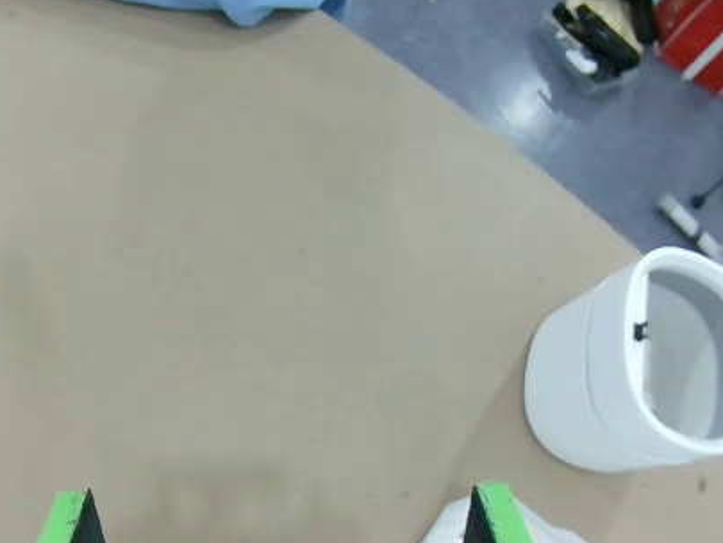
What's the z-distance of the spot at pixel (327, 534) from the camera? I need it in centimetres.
42.2 cm
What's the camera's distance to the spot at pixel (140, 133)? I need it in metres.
0.495 m
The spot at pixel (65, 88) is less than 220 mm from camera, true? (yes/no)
No
